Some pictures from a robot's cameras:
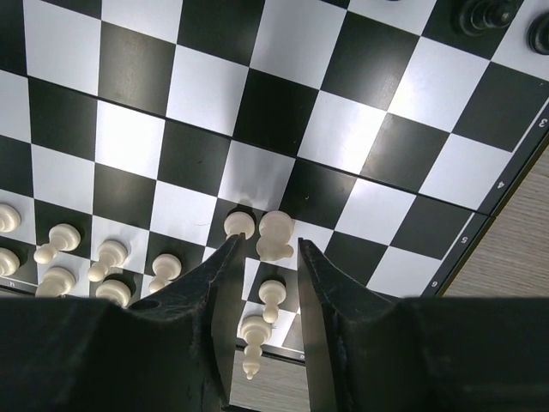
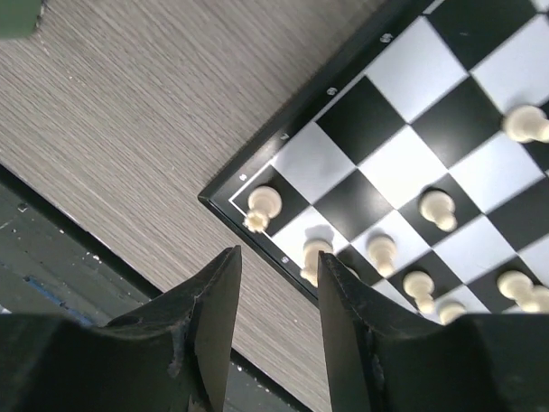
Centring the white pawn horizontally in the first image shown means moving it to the right.
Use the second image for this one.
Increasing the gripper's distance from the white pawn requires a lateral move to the left.
